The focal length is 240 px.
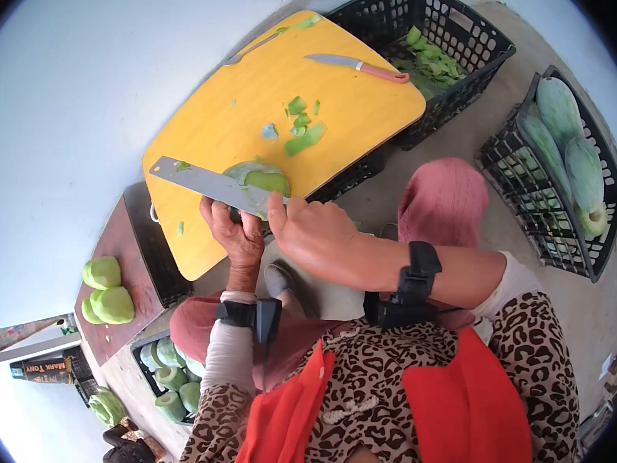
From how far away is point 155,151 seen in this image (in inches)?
20.11

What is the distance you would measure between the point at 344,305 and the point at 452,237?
1.540 ft

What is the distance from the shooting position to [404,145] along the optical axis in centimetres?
61.2

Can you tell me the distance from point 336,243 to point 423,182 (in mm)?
173

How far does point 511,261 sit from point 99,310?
0.944m

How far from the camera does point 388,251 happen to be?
0.229 meters

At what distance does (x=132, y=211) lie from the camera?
0.635 metres

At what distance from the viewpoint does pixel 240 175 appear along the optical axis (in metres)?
0.322

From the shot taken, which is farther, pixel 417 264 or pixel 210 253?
pixel 210 253

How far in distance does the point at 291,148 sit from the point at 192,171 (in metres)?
0.171

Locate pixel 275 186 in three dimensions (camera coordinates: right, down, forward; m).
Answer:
(-0.050, -0.068, 0.353)

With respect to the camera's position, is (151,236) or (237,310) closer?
(237,310)

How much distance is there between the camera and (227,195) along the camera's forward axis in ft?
0.997

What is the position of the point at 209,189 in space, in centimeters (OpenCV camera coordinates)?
(-13.6, -5.9, 30.6)

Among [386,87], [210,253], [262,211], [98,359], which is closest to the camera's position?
[262,211]

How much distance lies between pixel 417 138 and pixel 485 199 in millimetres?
379

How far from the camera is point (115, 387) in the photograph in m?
1.321

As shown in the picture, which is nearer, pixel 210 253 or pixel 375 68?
pixel 375 68

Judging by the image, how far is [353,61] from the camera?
0.355 m

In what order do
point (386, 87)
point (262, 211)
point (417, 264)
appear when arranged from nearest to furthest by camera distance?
point (417, 264), point (262, 211), point (386, 87)

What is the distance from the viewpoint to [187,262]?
0.470 m

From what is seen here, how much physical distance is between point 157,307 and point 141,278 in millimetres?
105

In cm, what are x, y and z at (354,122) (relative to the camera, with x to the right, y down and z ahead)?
(7.9, -18.1, 36.1)
